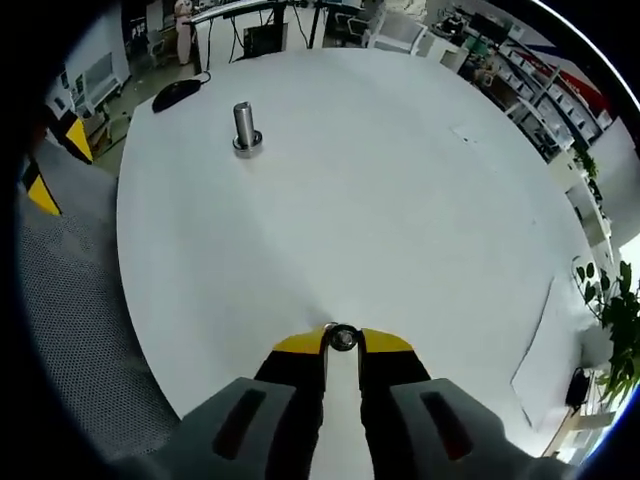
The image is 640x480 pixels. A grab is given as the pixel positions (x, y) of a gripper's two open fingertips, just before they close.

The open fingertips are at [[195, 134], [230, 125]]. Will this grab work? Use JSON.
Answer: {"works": false, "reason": "misses"}

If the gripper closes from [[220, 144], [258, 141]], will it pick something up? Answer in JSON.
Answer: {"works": false, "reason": "misses"}

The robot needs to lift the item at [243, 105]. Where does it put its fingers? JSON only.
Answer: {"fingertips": [[227, 131], [263, 122]]}

